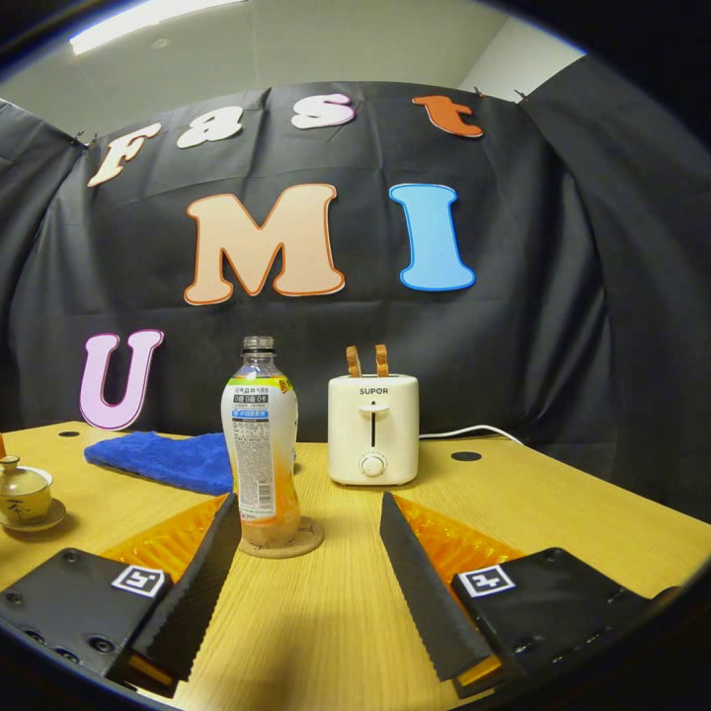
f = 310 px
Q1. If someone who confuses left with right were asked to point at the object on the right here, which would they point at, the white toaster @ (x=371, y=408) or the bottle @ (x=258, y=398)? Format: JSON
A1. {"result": "the bottle"}

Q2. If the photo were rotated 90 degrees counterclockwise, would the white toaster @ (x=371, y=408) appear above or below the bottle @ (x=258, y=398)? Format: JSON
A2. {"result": "above"}

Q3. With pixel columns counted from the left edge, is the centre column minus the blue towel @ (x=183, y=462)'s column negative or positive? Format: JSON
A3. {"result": "positive"}

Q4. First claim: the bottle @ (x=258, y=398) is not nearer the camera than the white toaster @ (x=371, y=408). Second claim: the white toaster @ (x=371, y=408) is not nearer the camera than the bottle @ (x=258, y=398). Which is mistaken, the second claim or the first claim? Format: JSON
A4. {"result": "the first claim"}

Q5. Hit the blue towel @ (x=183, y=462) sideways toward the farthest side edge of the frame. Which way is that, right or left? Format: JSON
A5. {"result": "right"}

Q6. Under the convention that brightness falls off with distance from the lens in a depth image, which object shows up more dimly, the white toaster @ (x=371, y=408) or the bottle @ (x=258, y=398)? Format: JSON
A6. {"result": "the white toaster"}

